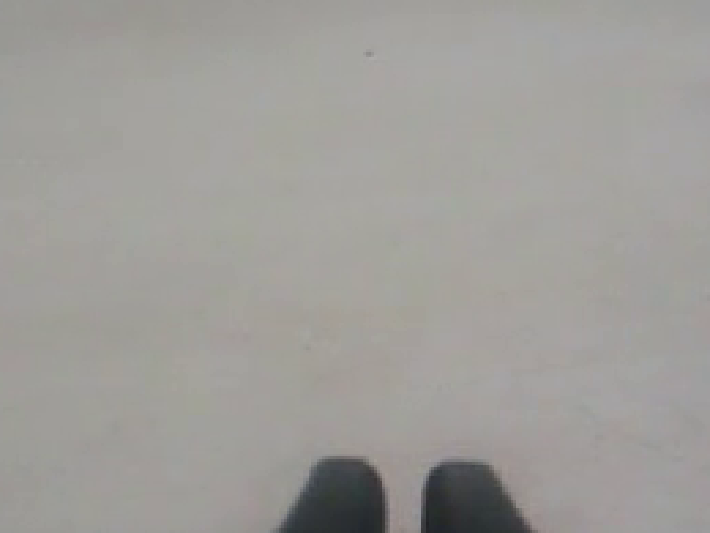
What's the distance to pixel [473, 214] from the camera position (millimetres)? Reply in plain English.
The depth of pixel [473, 214] is 426 mm.
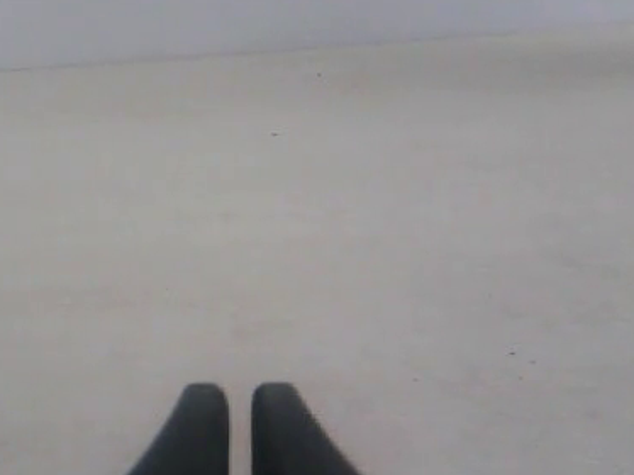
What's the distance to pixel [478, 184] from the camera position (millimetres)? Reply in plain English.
The depth of pixel [478, 184] is 479 mm.
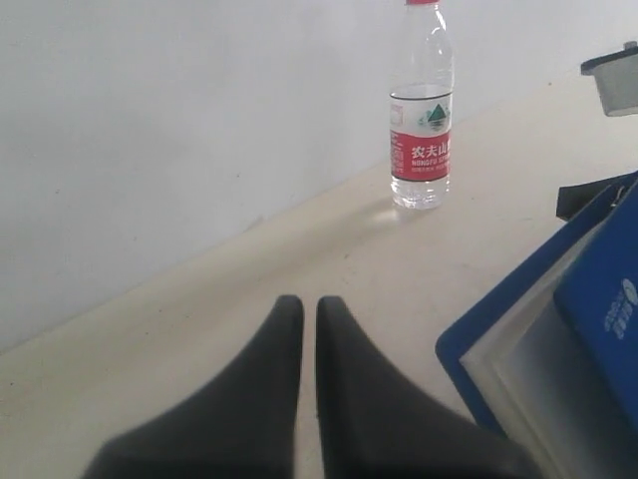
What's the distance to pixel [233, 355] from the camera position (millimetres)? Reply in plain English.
The depth of pixel [233, 355] is 372 mm.
